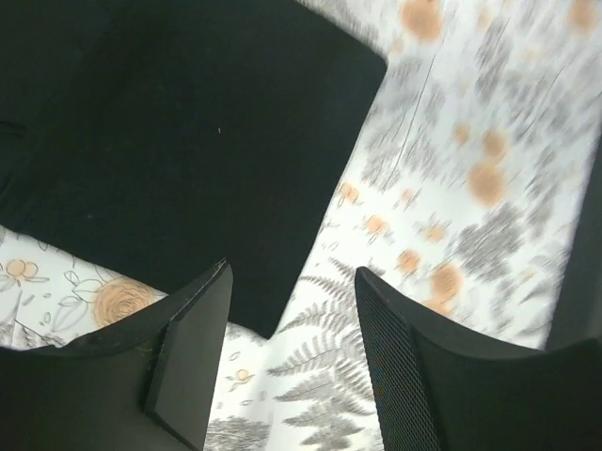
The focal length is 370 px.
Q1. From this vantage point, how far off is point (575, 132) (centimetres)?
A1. About 38.8 centimetres.

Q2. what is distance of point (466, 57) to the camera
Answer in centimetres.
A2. It's 36.4 centimetres away.

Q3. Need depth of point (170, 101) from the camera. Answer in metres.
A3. 0.269 metres from the camera.

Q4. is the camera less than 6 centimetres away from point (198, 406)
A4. No.

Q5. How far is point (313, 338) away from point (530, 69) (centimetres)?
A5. approx 36.0 centimetres

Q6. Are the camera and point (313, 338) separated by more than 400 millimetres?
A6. No.

